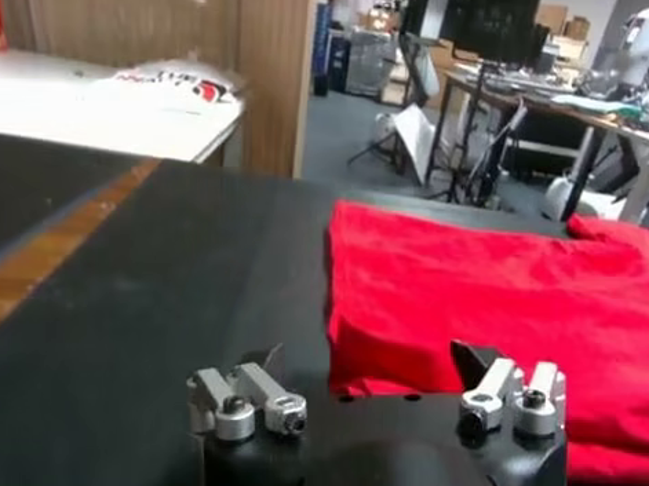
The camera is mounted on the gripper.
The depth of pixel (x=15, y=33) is 117.2 centimetres.
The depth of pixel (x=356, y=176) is 308.9 centimetres.
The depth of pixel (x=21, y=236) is 36.0 centimetres.
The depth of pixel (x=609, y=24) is 608.3 centimetres.
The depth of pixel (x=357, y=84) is 614.2 centimetres.
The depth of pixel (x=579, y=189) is 222.3 centimetres.
